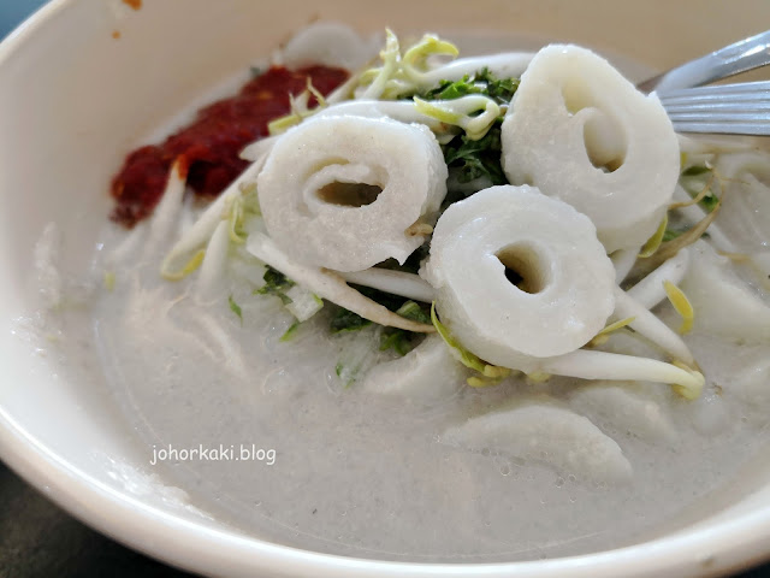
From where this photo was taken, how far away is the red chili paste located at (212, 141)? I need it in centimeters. 21.0 centimeters.
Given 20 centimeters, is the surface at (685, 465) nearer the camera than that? Yep.
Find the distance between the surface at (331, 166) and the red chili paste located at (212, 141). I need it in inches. 2.0 inches.
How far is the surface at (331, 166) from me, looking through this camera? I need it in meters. 0.167 meters.
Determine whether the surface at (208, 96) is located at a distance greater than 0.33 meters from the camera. Nope.
